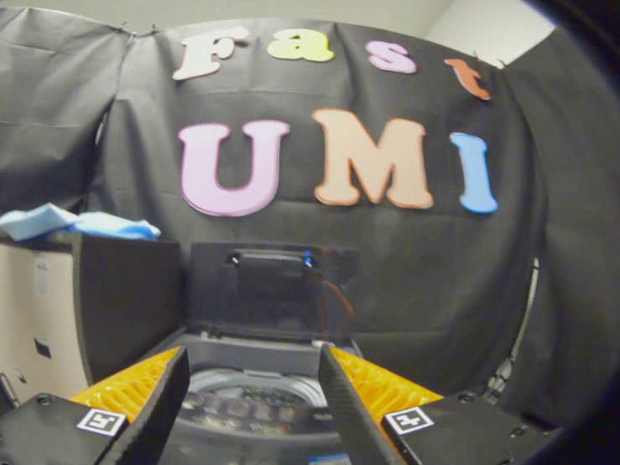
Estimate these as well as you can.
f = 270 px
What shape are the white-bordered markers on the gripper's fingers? They are square.
Point (311, 366) is how far from the camera? Answer in a sentence. I'd say 47.9 cm.
Tell me how far into the scene the spot @ (54, 311) sits, measured from the camera. Answer in a sentence. It's 22.5 cm away.
So how far away from us is point (124, 66) in this picture? Tell me briefly. 62.0 cm from the camera.
Looking at this photo, what's the depth of point (271, 284)? Answer in a sentence. It's about 52.3 cm away.
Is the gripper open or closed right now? It's open.
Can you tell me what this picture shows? A gripper with two black and yellow fingers faces an open-lidded dark machine in front of a black cloth backdrop decorated with colourful letters spelling "Fast UMI".
